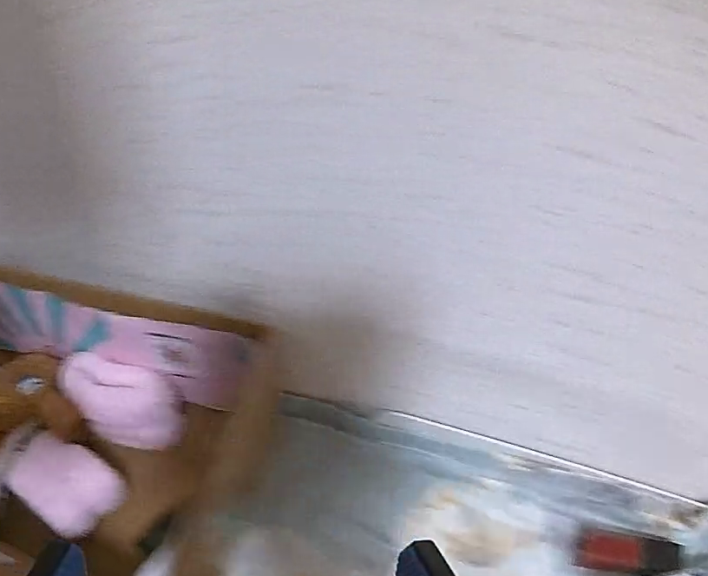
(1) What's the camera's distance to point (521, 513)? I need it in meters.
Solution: 0.293
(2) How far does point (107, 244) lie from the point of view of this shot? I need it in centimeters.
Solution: 26.0
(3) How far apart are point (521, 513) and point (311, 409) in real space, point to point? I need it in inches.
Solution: 5.8
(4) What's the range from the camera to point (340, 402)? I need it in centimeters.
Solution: 31.3
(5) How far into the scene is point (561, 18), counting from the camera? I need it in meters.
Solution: 0.135
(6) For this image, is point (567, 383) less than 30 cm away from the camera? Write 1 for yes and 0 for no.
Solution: 1
